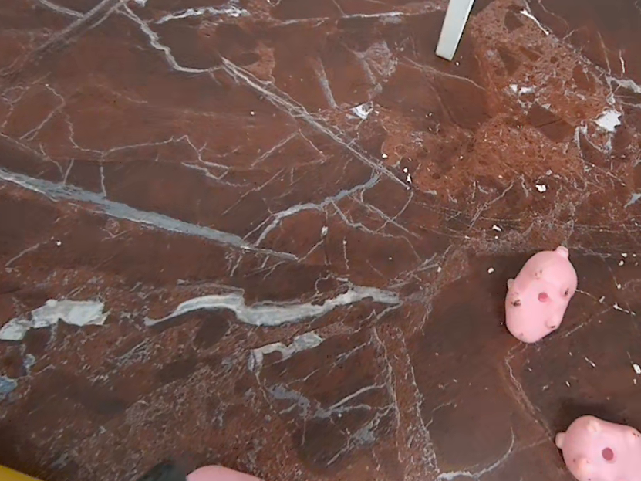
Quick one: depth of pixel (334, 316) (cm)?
Depth: 28.6 cm.
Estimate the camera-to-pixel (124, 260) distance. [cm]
30.1 cm or so.
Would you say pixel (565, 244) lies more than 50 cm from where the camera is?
No.
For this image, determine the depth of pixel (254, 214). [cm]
Somewhere near 30.7 cm.
